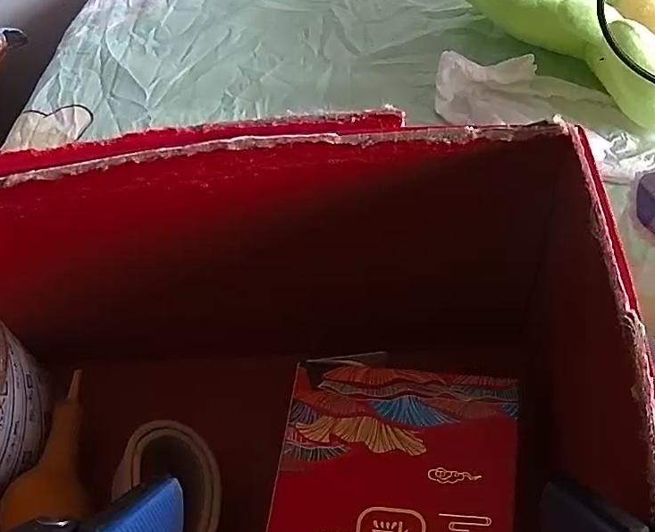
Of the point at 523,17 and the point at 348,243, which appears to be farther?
the point at 523,17

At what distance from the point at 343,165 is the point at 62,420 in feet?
0.540

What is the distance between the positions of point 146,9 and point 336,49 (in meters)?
0.185

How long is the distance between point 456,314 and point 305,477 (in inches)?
3.60

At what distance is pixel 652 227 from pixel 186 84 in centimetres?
32.3

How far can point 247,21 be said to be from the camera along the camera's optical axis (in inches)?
19.08

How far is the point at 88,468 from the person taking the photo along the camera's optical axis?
0.895 ft

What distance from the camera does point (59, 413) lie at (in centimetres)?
26.8

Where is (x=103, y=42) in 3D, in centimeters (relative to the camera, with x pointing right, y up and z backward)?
(-18.2, 18.2, -49.7)

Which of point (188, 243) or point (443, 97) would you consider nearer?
point (188, 243)

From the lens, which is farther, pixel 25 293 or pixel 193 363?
pixel 193 363

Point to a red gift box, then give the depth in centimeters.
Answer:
(400, 510), 21.6 centimeters

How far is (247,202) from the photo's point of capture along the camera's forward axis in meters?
0.222

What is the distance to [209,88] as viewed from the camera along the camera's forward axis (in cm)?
44.0

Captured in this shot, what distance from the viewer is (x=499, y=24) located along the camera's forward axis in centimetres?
40.9

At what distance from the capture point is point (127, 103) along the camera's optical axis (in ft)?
1.454

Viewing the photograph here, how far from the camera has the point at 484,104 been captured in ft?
1.266

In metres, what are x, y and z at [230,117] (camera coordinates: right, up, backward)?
(-0.062, 0.095, -0.418)
